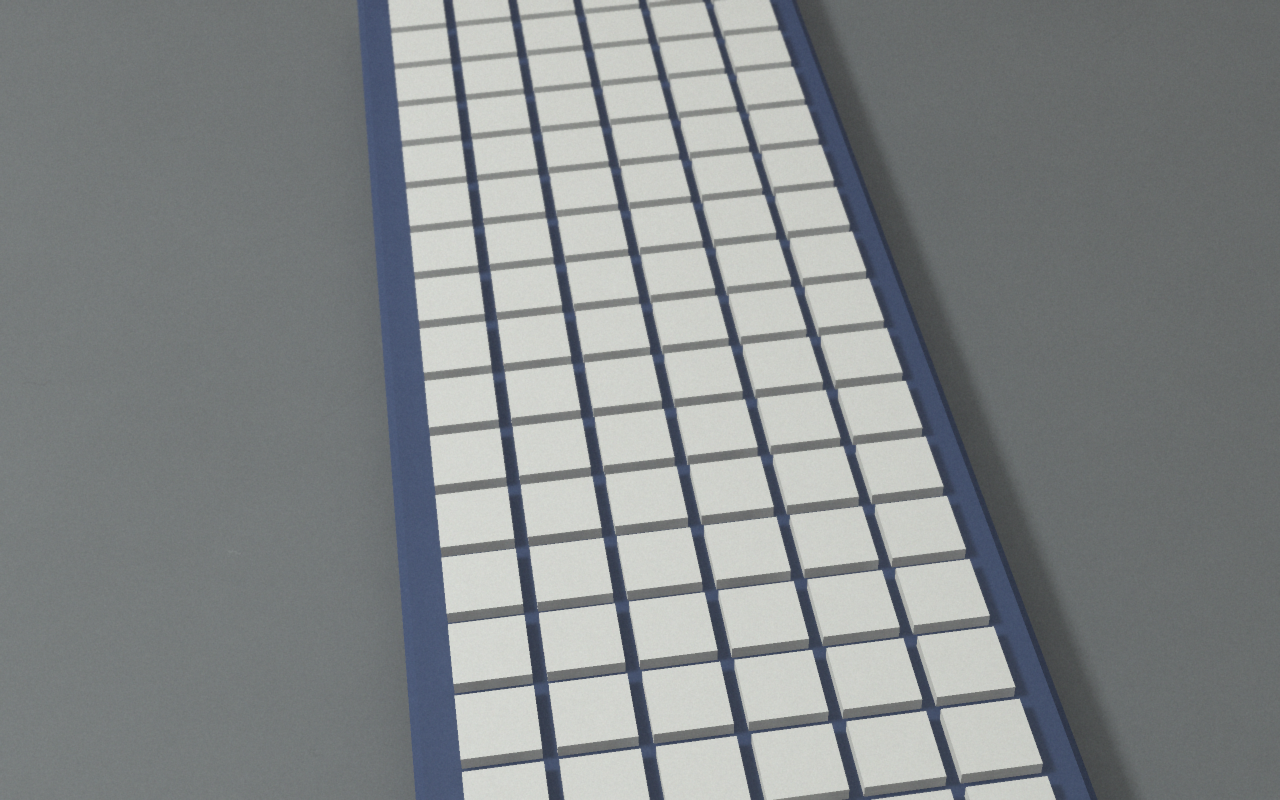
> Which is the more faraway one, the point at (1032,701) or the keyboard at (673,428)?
My answer is the keyboard at (673,428).
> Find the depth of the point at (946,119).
57.2cm from the camera.
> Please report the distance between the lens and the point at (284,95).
58.9cm from the camera.
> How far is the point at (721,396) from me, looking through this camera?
About 46.5cm.
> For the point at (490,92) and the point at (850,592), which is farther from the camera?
It would be the point at (490,92).
